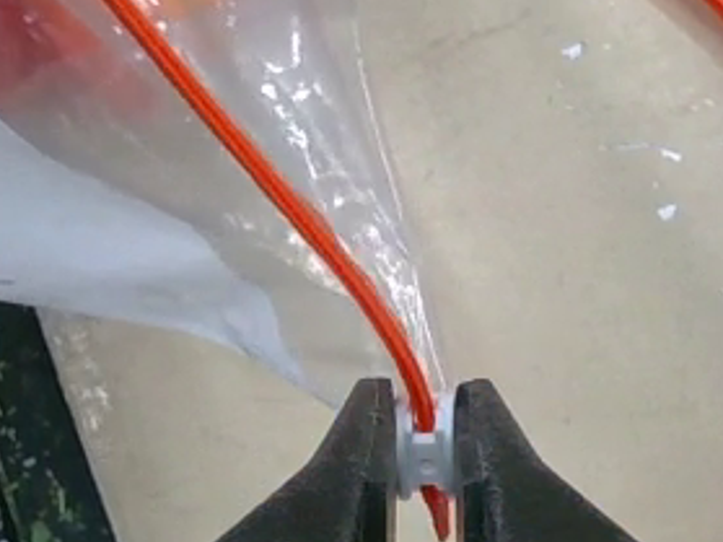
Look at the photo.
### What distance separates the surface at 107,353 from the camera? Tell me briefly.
Estimated at 38 centimeters.

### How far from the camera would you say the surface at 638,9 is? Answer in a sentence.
I'd say 38 centimeters.

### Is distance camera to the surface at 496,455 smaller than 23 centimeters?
Yes

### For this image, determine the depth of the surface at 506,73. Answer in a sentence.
Its depth is about 39 centimeters.

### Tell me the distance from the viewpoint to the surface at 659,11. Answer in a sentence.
It's roughly 38 centimeters from the lens.

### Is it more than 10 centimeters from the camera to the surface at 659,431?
Yes

